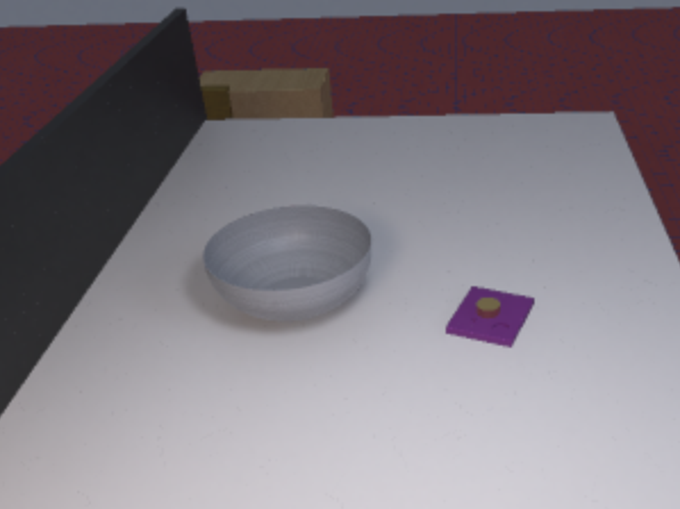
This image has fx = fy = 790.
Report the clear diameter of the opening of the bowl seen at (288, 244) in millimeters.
About 217 mm
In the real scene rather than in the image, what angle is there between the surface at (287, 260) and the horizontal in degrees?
About 38°
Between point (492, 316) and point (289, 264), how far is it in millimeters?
About 309 mm
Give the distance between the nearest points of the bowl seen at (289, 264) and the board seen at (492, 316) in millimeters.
About 122 mm
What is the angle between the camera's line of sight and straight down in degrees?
About 60°
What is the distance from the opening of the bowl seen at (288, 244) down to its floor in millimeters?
About 83 mm
